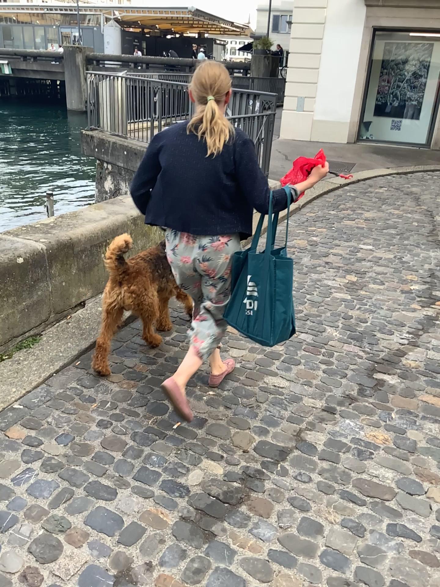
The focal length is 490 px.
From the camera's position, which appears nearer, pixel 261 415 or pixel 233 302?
pixel 233 302

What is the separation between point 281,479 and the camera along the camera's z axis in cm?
195

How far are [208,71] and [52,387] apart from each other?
5.61 feet

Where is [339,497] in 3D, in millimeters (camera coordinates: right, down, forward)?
(459, 805, 1865)

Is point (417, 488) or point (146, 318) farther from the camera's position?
point (146, 318)

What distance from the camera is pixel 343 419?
7.52 ft

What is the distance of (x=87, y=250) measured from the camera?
3232 millimetres

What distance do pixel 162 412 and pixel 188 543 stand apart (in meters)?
0.75

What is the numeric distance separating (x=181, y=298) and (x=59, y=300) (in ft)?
3.61

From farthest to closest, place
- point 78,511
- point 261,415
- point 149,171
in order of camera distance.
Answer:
point 261,415, point 149,171, point 78,511

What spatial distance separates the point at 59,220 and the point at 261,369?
63.2 inches

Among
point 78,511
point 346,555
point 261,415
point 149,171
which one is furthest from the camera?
point 261,415

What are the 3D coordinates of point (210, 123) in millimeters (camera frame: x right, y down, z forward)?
(-32, -629, 1879)

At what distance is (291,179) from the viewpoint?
6.61 feet

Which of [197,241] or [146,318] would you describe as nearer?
[197,241]

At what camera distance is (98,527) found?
5.71 ft

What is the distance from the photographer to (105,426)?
2248mm

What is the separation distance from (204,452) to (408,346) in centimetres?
149

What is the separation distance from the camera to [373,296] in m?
3.59

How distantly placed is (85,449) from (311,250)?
9.91 feet

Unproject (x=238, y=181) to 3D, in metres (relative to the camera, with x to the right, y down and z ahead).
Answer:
(0.08, -0.43, 1.96)

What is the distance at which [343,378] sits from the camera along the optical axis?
2.61m

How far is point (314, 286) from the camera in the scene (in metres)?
3.76
